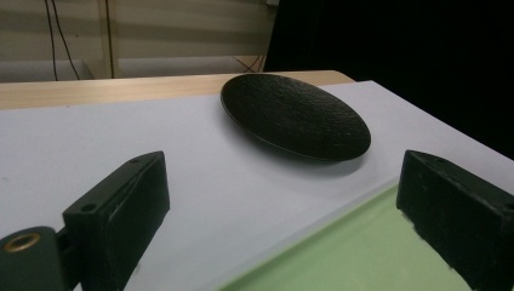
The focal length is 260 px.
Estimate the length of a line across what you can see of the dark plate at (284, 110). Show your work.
Real size ≈ 20.5 cm
Opposite edges: (222, 88), (369, 144)
Size in pixels = sqrt((369 - 222)^2 + (144 - 88)^2) = 157 px
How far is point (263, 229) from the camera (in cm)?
21.8
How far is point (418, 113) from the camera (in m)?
0.538
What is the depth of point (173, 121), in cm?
30.2
